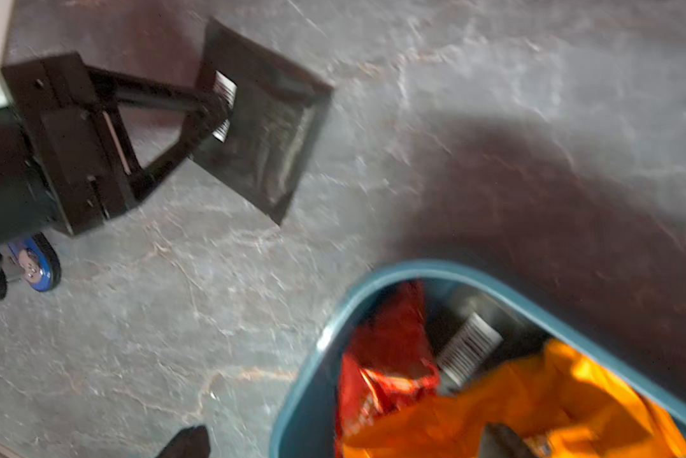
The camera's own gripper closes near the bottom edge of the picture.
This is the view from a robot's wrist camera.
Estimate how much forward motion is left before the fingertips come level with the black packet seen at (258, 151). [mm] About 183mm, forward only.
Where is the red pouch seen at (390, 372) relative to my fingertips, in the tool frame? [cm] Move the gripper 2.3cm to the right, 5.9cm down and 8.0cm forward.
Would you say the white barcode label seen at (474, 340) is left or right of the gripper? Easy: right.
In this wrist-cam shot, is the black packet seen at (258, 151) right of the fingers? no
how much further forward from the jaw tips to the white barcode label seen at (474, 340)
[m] Around 0.108m to go.
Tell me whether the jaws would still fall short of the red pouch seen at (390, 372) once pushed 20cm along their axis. no
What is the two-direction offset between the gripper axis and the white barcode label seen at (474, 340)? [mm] It's 69mm to the right and 67mm down.
